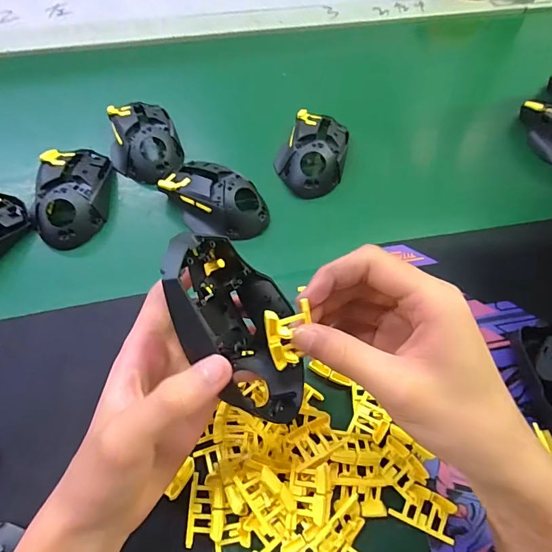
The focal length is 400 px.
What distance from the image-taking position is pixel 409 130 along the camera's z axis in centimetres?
77.0

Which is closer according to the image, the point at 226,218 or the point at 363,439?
the point at 363,439

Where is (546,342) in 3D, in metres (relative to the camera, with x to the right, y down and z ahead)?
(0.216, 0.053, 0.318)

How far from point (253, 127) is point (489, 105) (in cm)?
44.4

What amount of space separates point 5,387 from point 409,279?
1.002 ft

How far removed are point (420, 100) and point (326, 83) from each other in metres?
0.179

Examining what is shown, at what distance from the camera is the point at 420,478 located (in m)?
0.282

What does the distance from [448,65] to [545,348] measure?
1.934 feet

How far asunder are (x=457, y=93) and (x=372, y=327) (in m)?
0.653

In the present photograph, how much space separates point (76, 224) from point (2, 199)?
3.43 inches

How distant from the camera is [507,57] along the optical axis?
0.679 metres

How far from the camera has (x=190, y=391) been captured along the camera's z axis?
7.09 inches

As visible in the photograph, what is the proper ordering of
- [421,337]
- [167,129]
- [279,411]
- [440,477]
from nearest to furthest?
1. [421,337]
2. [279,411]
3. [440,477]
4. [167,129]

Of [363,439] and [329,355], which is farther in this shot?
[363,439]

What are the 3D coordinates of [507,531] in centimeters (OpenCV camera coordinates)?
(12.6, 13.9, 21.8)

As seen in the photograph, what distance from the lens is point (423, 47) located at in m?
0.694

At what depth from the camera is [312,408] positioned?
29.8 cm

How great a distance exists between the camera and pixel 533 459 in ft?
0.660

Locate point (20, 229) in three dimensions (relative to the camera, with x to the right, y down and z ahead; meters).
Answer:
(-0.245, -0.045, 0.382)

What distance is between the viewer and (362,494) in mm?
282

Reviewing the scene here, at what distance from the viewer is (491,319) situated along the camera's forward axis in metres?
0.349

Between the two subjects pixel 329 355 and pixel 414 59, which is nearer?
pixel 329 355

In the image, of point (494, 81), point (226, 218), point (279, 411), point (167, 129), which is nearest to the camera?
point (279, 411)
